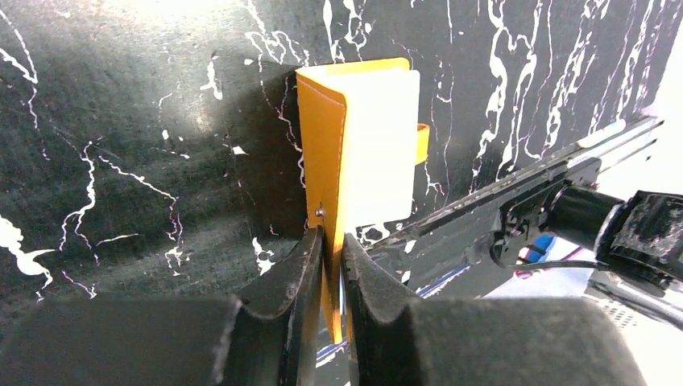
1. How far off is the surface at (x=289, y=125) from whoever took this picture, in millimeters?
approximately 186mm
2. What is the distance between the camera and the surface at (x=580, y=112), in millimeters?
approximately 374mm
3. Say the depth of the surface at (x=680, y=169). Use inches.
approximately 20.7in
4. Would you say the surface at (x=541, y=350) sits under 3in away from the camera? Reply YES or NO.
YES
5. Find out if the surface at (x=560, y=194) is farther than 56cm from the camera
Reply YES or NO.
NO
